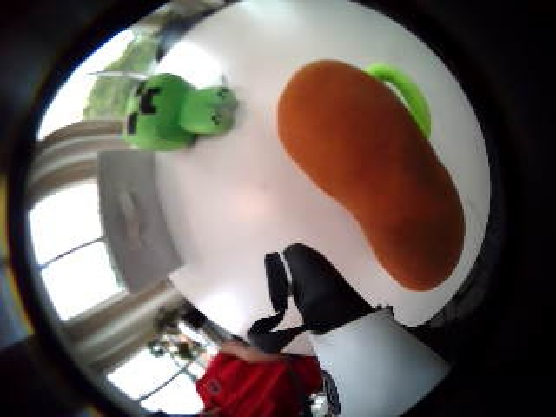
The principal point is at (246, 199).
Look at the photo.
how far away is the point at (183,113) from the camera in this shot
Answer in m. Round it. Estimated at 0.17 meters.
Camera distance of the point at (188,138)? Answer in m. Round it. Close to 0.20 meters.
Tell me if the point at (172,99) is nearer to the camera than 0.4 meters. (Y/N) Y
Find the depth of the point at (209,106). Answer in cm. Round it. 15 centimeters, roughly.
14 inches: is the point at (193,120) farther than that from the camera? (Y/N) N
